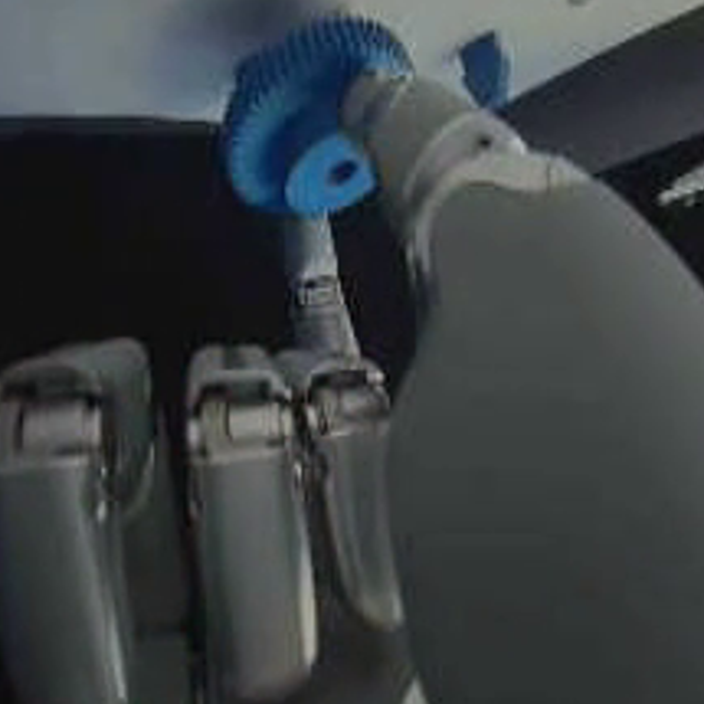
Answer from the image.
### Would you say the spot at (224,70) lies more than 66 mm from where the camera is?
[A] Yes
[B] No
A

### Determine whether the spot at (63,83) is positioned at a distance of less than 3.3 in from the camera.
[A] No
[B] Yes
A

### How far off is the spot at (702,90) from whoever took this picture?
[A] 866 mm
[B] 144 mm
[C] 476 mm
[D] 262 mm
D

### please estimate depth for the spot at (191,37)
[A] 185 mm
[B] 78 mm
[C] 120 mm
C

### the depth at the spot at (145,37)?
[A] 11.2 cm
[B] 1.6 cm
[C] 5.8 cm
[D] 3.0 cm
A

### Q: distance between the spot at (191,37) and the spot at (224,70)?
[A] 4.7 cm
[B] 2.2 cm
B

